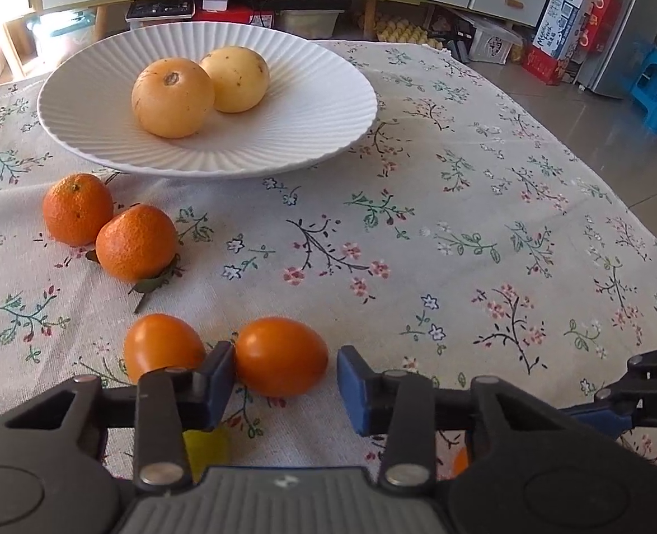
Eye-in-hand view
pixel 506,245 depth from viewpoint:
9.8 inches
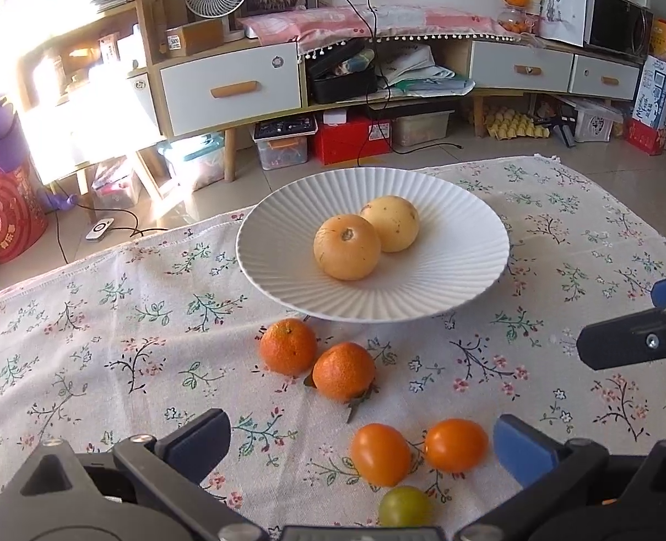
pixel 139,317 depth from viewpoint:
12.6 inches
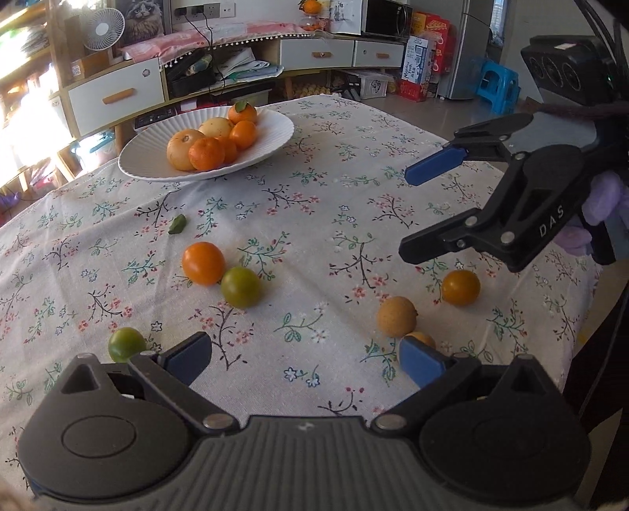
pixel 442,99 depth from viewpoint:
69.5 inches
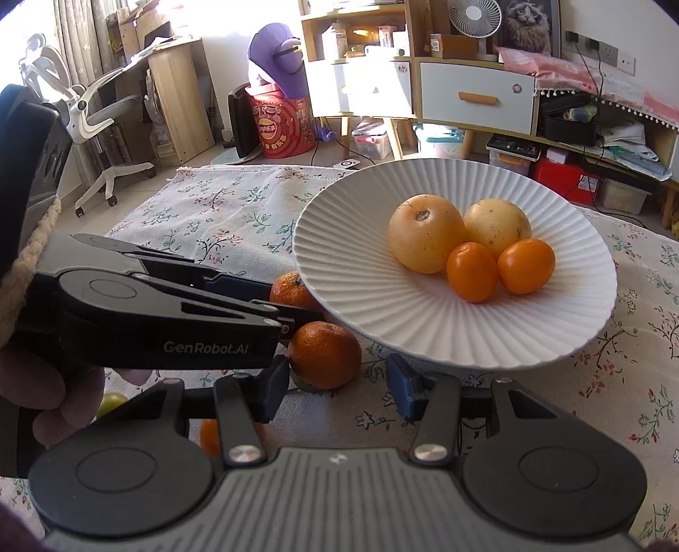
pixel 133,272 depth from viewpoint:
4.4 inches
